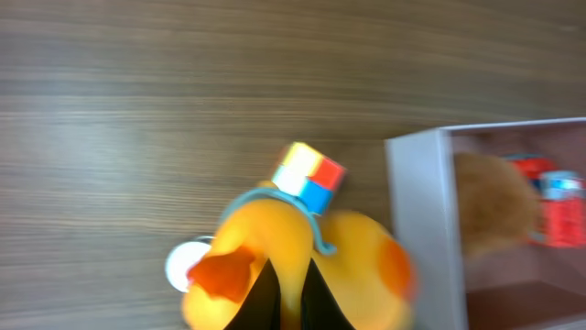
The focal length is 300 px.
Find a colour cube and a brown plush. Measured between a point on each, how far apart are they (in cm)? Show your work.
Colour cube: at (308, 175), depth ≈ 26.8 cm
Brown plush: at (499, 210), depth ≈ 27.2 cm
Difference across the image ≈ 18.0 cm
Depth difference = 27.2 − 26.8 = 0.4 cm
Total distance = √(difference across the image² + depth difference²) = √(18.0² + 0.4²) = 18.0 cm
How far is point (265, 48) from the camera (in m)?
0.32
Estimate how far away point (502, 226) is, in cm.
27.5
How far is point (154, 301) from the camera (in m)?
0.29
